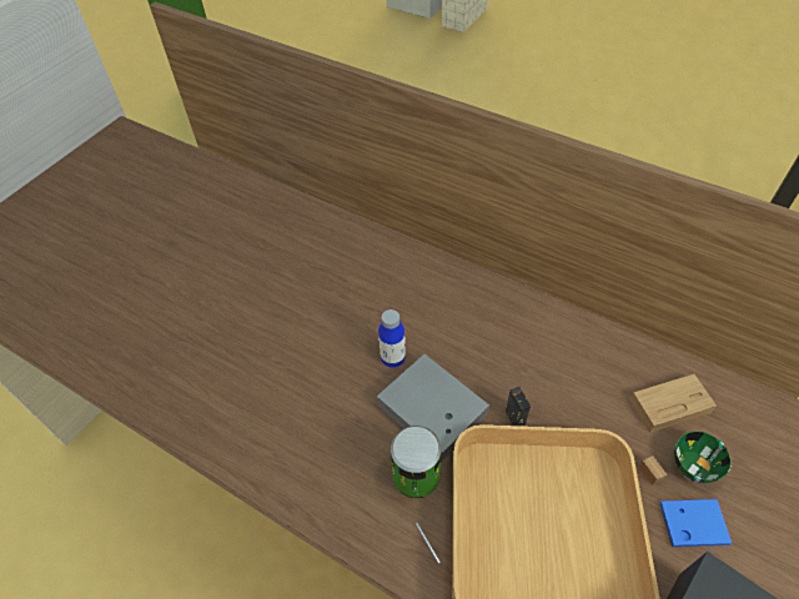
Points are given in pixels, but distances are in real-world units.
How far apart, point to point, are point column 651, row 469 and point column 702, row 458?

102 millimeters

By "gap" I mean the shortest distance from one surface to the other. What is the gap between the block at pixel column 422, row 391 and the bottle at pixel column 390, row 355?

29 millimeters

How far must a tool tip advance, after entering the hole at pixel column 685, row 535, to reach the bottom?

8 millimeters

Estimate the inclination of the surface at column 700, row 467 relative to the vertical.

90 deg

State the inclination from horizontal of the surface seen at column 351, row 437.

0 deg

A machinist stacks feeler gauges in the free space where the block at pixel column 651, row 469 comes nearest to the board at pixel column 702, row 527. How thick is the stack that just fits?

28 millimeters

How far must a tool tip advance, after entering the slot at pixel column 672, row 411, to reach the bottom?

5 millimeters

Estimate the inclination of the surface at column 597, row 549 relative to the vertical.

90 deg

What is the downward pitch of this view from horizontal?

52 deg

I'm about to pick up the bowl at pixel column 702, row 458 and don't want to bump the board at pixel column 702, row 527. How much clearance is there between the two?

24 millimeters

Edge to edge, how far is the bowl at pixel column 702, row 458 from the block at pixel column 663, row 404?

35 millimeters

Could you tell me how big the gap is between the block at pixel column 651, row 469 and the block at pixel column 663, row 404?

53 millimeters

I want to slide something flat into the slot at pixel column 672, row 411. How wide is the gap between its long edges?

16 millimeters

